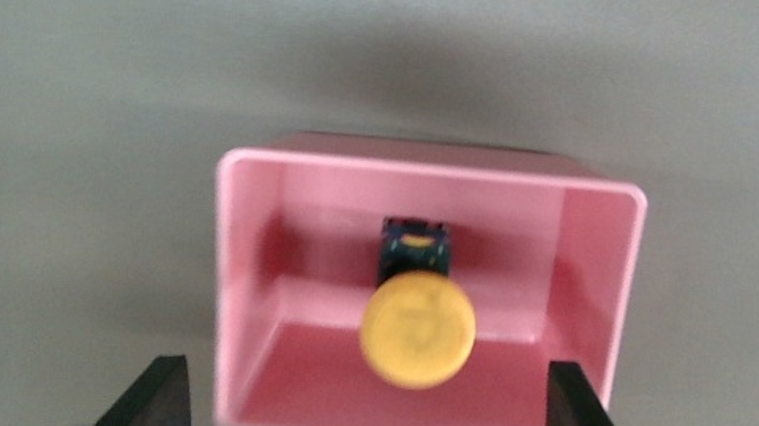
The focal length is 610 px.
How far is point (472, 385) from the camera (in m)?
0.264
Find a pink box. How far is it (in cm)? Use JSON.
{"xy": [545, 234], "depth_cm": 28.1}
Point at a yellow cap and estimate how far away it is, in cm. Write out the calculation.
Position in the image: (418, 324)
Edges: (391, 383), (444, 277)
Size in the image = √((444 - 391)² + (383 - 277)²) = 119 px
Real size ≈ 4.0 cm
Depth = focal length × real size / size in the image = 610 × 4.0 / 119 = 20.5 cm
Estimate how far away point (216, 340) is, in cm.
29.4
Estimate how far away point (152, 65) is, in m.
0.264
